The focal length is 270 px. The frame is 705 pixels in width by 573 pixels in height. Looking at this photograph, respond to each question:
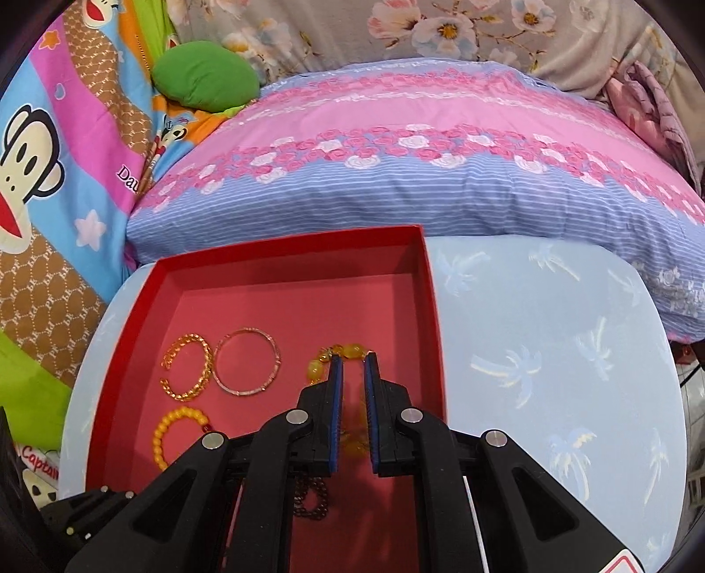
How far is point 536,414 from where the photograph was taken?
0.424 ft

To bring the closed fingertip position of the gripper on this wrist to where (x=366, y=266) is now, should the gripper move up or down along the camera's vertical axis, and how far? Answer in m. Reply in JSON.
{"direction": "up", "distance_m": 0.059}

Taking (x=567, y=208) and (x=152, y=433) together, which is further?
(x=567, y=208)

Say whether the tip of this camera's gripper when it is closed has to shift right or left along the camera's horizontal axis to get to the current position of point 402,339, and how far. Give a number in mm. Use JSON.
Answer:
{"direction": "right", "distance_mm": 31}

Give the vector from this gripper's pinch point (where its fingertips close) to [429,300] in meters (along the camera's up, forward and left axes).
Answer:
(0.034, 0.014, -0.040)

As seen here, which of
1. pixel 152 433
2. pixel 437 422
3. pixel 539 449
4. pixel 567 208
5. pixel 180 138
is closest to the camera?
pixel 437 422

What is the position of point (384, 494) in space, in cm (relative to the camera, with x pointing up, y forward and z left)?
(-11.0, 12.3, -1.7)

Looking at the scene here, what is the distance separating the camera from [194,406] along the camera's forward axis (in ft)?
0.562

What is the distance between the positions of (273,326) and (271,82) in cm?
96.4

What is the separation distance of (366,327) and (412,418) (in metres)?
0.114

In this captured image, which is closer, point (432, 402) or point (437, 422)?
point (437, 422)

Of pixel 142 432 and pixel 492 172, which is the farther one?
pixel 492 172

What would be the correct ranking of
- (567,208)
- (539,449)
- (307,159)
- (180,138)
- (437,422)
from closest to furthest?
(437,422), (539,449), (567,208), (307,159), (180,138)

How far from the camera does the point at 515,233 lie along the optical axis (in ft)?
0.774

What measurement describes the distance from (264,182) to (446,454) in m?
0.302

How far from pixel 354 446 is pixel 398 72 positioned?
2.858ft

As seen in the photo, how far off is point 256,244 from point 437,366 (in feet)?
0.498

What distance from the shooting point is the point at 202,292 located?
239 mm

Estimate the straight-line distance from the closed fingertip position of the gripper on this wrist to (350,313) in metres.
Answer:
0.074

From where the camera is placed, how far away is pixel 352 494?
125mm

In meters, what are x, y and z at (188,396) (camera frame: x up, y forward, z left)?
(-0.077, 0.174, 0.128)

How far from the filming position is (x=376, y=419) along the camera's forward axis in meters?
0.081

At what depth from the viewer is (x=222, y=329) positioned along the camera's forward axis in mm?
210

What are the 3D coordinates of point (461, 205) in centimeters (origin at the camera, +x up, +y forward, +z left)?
(8.7, 23.6, -10.2)

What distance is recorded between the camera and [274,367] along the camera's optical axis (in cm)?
18.1

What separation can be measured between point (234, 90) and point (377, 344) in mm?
789

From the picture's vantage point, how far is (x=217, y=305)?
0.742ft
